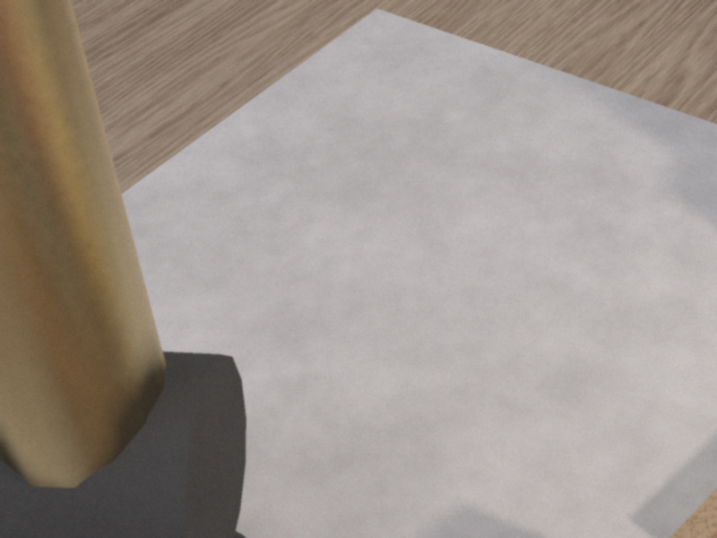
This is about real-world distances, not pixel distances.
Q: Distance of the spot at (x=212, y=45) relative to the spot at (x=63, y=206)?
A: 2025 millimeters
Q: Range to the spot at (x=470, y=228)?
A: 855 millimeters
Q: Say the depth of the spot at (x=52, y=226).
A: 362 millimeters
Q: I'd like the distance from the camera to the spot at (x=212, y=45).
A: 2323 millimeters
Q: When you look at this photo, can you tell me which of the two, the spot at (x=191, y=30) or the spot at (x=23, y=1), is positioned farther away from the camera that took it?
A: the spot at (x=191, y=30)
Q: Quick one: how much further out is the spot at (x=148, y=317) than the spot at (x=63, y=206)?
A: 73 millimeters
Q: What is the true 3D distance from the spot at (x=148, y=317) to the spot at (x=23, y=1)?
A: 153 millimeters
